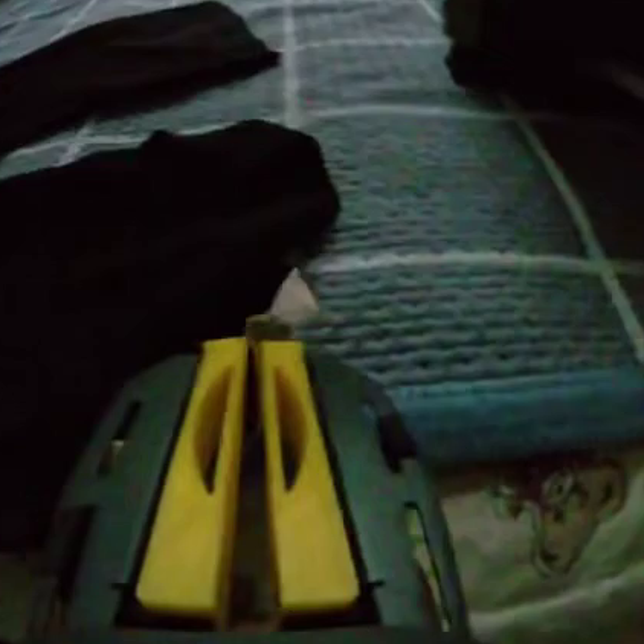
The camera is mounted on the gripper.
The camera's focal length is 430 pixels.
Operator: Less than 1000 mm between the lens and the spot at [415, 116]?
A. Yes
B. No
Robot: A. Yes
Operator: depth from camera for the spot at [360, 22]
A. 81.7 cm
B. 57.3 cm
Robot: B. 57.3 cm
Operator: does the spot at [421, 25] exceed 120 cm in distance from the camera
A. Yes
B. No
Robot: B. No
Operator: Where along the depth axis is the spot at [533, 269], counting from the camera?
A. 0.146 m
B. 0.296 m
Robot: B. 0.296 m
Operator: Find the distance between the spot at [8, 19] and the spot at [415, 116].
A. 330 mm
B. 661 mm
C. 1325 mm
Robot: C. 1325 mm
